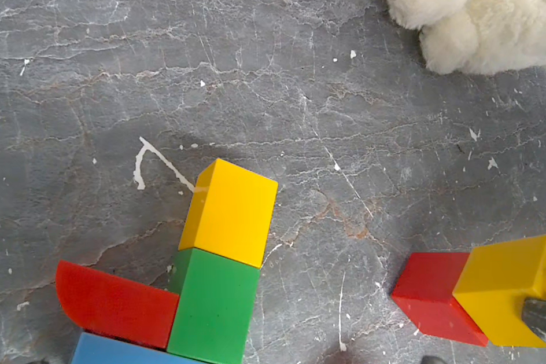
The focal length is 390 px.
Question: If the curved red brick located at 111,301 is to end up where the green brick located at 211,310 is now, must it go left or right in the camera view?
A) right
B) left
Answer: A

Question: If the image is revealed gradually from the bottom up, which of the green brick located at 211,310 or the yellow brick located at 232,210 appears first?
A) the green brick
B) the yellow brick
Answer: A

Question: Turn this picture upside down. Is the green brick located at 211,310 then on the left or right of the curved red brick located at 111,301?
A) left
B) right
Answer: A

